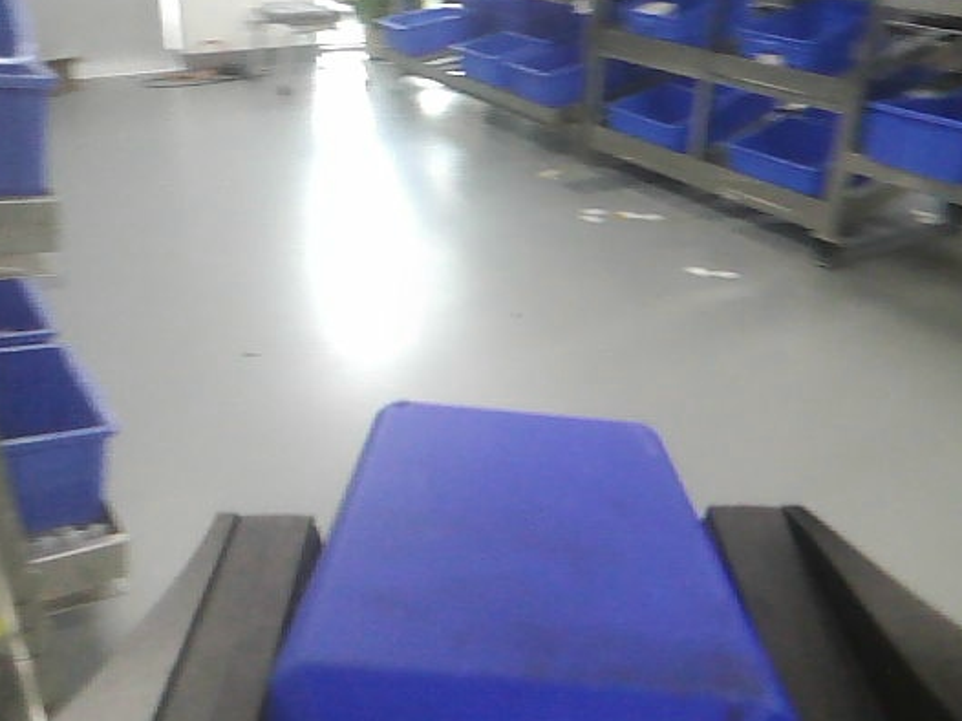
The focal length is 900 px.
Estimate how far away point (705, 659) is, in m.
0.08
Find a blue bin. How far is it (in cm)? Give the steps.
Location: (57, 456)
Endpoints: (34, 346), (78, 524)
Size in pixels = √((78 - 34)² + (524 - 346)²) = 183 px
True size ≈ 29.6 cm
Distance from the camera = focal length × true size / size in pixels = 900 × 29.6 / 183 = 145.6 cm
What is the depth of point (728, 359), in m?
2.32
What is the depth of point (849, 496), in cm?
180.1
